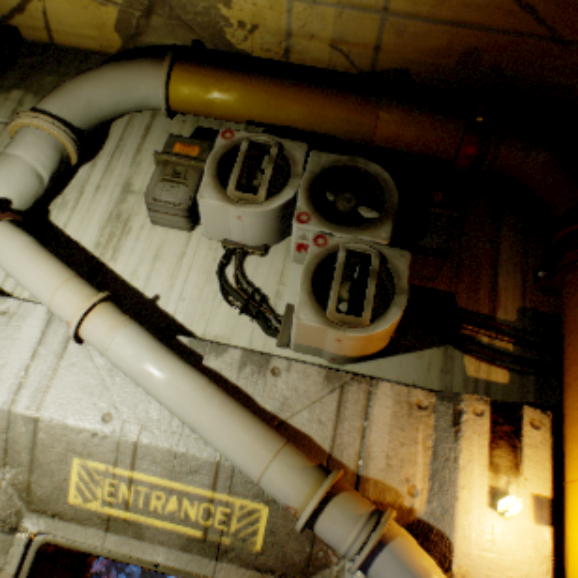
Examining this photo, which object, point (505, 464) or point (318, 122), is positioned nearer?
point (505, 464)

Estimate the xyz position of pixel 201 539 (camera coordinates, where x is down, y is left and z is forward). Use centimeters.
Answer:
(182, 65, 449)

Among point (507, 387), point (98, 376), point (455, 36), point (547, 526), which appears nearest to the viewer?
point (547, 526)

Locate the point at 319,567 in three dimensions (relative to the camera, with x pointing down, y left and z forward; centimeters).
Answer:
(198, -21, 443)

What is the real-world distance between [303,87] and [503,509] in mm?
3797

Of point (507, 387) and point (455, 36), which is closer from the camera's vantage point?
point (507, 387)

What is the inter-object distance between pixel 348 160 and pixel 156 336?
87.1 inches

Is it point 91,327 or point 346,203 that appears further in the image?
point 346,203

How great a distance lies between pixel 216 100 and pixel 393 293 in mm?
2465

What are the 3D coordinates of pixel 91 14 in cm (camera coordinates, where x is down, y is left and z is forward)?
(-285, 205, 599)

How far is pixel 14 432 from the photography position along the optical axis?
444 cm

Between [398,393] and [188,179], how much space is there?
2.56 m

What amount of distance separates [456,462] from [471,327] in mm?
1297

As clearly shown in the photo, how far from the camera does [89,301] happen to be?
4477mm

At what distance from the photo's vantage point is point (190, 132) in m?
6.03

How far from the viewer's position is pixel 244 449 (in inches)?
158

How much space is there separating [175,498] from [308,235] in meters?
2.25

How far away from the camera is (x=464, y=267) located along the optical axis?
5447 mm

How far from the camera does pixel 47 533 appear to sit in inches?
179

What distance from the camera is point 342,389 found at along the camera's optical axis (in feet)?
15.0

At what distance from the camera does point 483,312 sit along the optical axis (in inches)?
207

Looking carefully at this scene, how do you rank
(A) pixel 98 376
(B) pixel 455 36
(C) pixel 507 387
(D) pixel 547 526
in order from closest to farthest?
(D) pixel 547 526 < (A) pixel 98 376 < (C) pixel 507 387 < (B) pixel 455 36

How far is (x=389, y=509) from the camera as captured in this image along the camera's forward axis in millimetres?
3879
